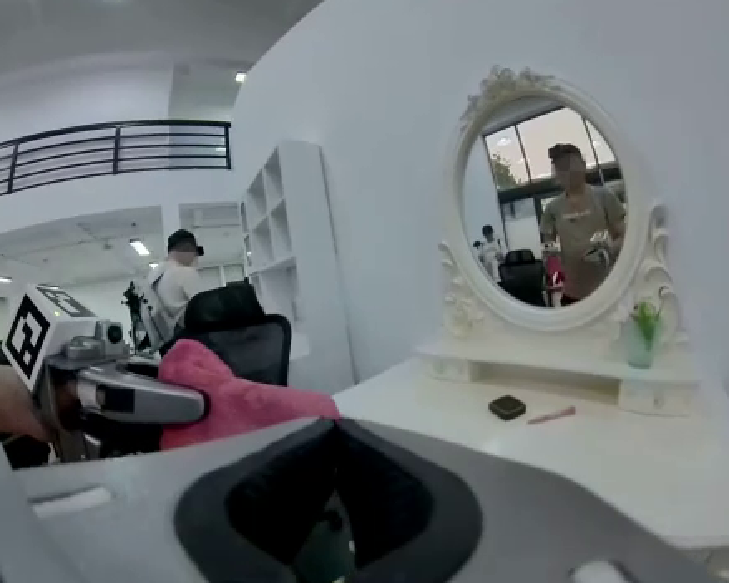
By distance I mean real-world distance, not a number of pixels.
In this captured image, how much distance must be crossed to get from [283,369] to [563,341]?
3.259ft

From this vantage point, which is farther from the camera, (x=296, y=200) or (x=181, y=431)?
(x=296, y=200)

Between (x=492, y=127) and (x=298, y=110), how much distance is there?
139.6 cm

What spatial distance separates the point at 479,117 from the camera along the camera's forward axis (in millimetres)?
652

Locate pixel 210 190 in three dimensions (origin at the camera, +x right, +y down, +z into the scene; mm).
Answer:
(-1970, -1329, 2742)

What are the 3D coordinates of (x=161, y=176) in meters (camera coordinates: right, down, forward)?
(-2.487, -1.455, 2.371)

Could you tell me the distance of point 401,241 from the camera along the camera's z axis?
3.405 feet

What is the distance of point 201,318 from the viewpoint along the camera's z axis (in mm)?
956

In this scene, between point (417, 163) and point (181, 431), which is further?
point (417, 163)

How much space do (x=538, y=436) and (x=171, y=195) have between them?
3.700 metres

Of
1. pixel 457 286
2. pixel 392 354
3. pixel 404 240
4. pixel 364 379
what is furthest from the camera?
pixel 364 379

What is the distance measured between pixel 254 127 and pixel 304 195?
158.1cm

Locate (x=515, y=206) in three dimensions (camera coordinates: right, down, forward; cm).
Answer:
(46.9, -25.9, 70.0)

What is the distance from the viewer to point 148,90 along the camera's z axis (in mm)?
2188

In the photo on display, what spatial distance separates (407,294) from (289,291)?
1.074m

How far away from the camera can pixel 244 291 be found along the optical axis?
1006mm

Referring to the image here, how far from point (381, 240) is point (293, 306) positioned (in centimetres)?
99.5

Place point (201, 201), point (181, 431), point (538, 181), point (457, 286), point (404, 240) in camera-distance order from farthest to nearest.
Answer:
point (201, 201) > point (404, 240) > point (457, 286) > point (538, 181) > point (181, 431)

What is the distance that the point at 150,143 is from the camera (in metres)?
2.304

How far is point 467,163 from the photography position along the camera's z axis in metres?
0.760

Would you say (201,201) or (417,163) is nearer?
(417,163)

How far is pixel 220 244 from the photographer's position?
3583 millimetres

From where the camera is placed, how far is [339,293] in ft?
4.647
